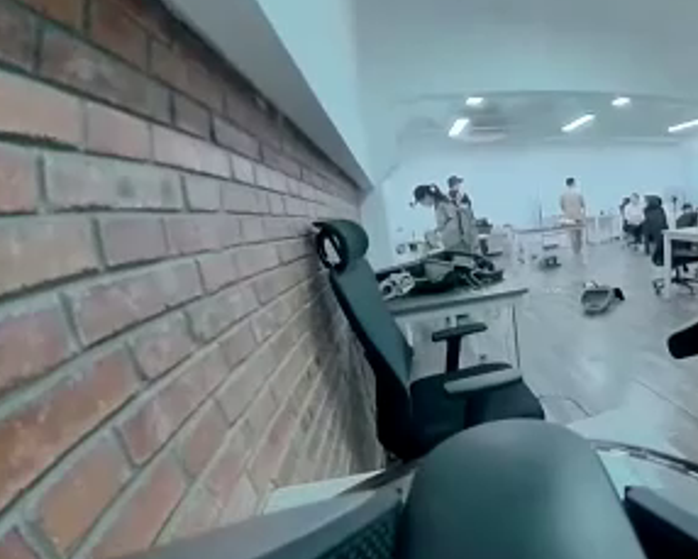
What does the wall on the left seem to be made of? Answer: It seems to be made of bricks with mortar between them.
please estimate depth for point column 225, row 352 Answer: 0.58 meters
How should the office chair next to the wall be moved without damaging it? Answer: Hold it firmly by the backrest and move it slowly, keeping it clear of the wall and table.
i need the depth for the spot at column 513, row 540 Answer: 0.07 meters
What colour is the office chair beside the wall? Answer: Black or dark grey
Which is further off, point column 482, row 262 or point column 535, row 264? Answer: point column 535, row 264
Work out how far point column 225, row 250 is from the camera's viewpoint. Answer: 0.65 meters
